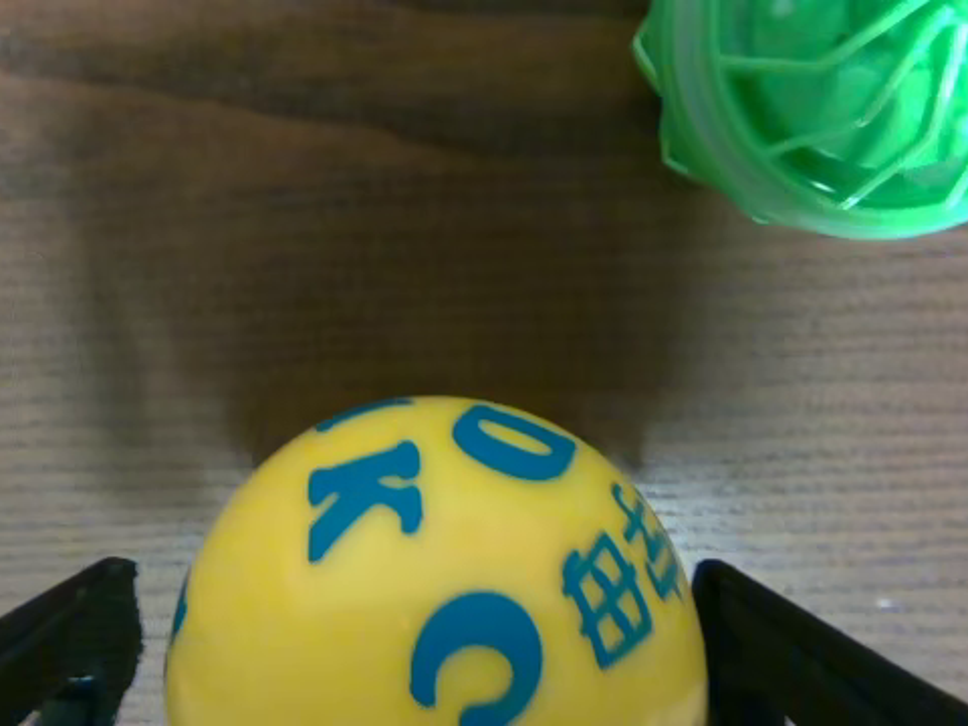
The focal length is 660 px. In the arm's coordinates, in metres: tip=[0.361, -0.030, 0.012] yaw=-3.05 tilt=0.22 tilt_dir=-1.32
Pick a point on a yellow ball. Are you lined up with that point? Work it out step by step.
Yellow ball: pixel (434, 581)
Going straight down, the gripper lands at: (401, 520)
Offset right in the picture ~ 0.004 m
Offset up in the picture ~ 0.024 m (measured in the arm's xy plane; from this camera angle, the point appears below the landing spot)
Picture right, in the arm's axes = (cos(yaw), sin(yaw)) = (cos(-3.05), sin(-3.05)) = (-0.996, -0.091)
Picture up, in the arm's axes = (-sin(yaw), cos(yaw)) = (0.091, -0.996)
Move = offset right * picture right + offset up * picture up = 0.004 * (-0.996, -0.091) + 0.024 * (0.091, -0.996) = (-0.002, -0.024) m
Goal = tip + move = (0.361, -0.030) + (-0.002, -0.024) = (0.359, -0.054) m
Distance to move = sqrt((-0.002)**2 + (-0.024)**2) = 0.024 m
Lined up (within 0.02 m)? 0.024 >= 0.02, so no
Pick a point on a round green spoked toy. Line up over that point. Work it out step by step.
Round green spoked toy: pixel (856, 103)
Going straight down, the gripper lands at: (401, 520)
Offset right in the picture ~ 0.050 m
Offset up in the picture ~ 0.068 m
Picture right, in the arm's axes = (cos(yaw), sin(yaw)) = (cos(-3.05), sin(-3.05)) = (-0.996, -0.091)
Picture up, in the arm's axes = (-sin(yaw), cos(yaw)) = (0.091, -0.996)
Move = offset right * picture right + offset up * picture up = 0.050 * (-0.996, -0.091) + 0.068 * (0.091, -0.996) = (-0.044, -0.072) m
Goal = tip + move = (0.361, -0.030) + (-0.044, -0.072) = (0.317, -0.102) m
Distance to move = sqrt((-0.044)**2 + (-0.072)**2) = 0.084 m
Lined up before the move (within 0.02 m)? 0.084 >= 0.02, so no
